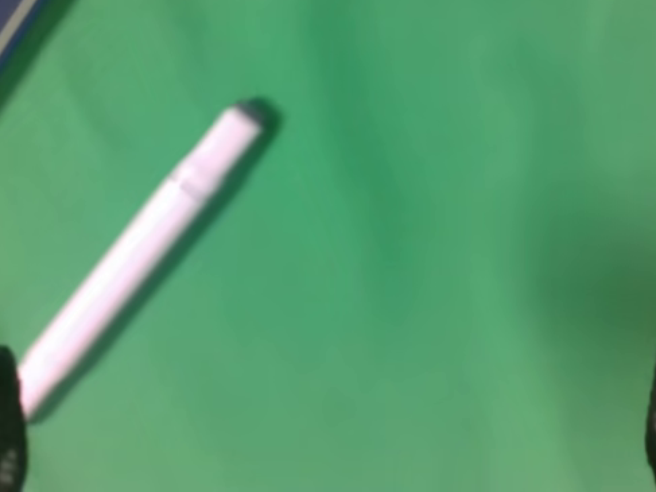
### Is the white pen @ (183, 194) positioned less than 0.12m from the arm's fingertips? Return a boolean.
false

